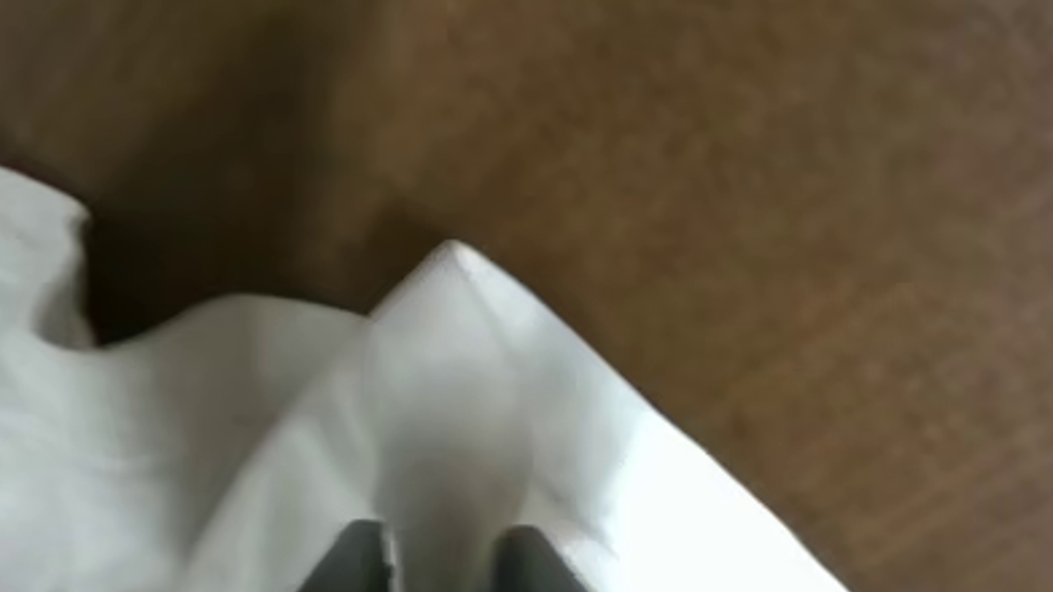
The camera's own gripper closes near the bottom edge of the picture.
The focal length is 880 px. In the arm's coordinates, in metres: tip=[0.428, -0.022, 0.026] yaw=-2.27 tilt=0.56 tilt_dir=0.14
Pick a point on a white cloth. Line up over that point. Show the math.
White cloth: pixel (12, 520)
Spot straight below the gripper: (534, 480)
Offset right in the image: about -0.108 m
Offset up in the image: about -0.024 m
Image right, in the arm's axes = (cos(yaw), sin(yaw)) = (cos(-2.27), sin(-2.27)) = (-0.644, -0.765)
Image up, in the arm's axes = (-sin(yaw), cos(yaw)) = (0.765, -0.644)
Move = offset right * image right + offset up * image up = -0.108 * (-0.644, -0.765) + (-0.024) * (0.765, -0.644) = (0.051, 0.098) m
Target = tip + move = (0.428, -0.022) + (0.051, 0.098) = (0.479, 0.076) m
Distance to move = sqrt(0.051^2 + 0.098^2) = 0.110 m
Lined up before the move (within 0.02 m)? 0.110 >= 0.02, so no
